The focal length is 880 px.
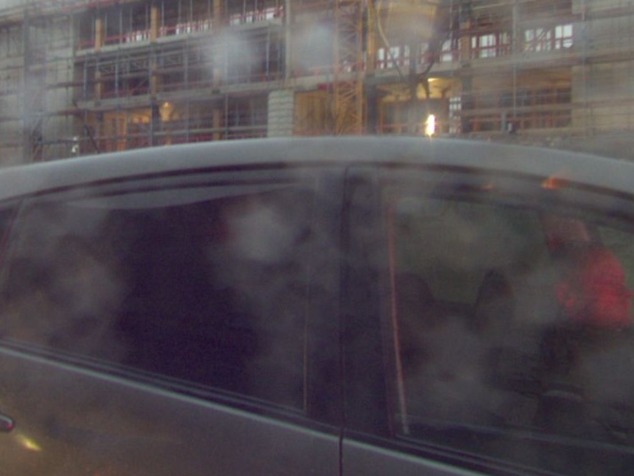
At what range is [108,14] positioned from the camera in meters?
61.8

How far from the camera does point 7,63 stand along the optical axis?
219ft

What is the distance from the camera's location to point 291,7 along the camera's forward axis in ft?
176

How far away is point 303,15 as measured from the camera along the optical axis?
180 ft

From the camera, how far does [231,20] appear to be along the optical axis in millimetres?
55771

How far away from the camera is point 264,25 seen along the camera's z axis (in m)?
54.2

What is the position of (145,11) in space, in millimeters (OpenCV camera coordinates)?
(-12164, -15668, 61376)

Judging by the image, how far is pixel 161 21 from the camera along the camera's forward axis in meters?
58.6

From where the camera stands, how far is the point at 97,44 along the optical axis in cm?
6153

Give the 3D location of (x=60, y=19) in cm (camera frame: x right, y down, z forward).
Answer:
(-1893, -1572, 6282)

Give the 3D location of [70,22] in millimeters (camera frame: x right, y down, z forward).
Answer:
(-18201, -15543, 62994)

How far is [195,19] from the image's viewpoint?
63.1 m
